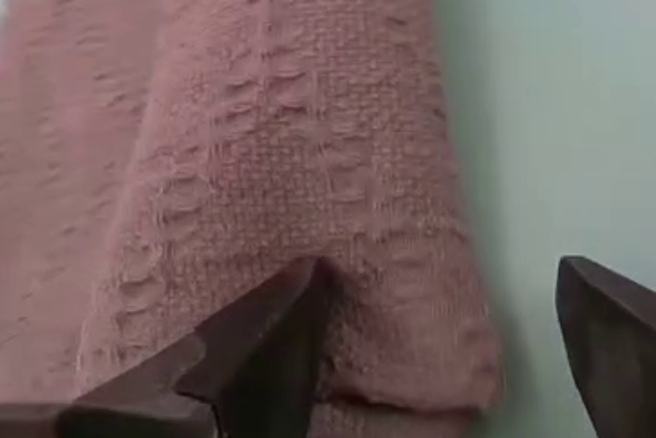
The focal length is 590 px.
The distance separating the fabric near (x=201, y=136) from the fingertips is 0.056 metres.
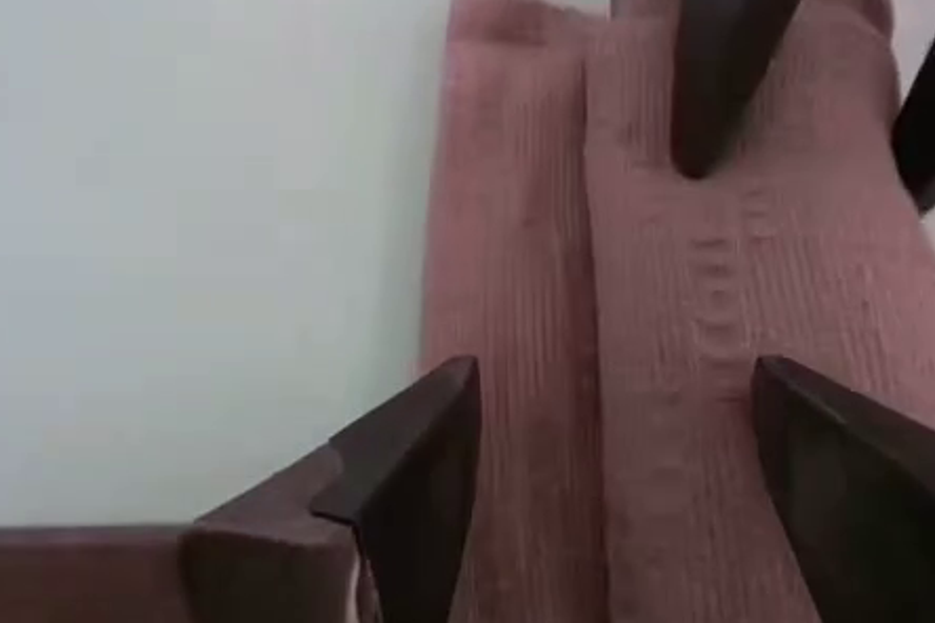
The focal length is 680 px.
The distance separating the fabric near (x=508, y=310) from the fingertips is 0.028 metres.
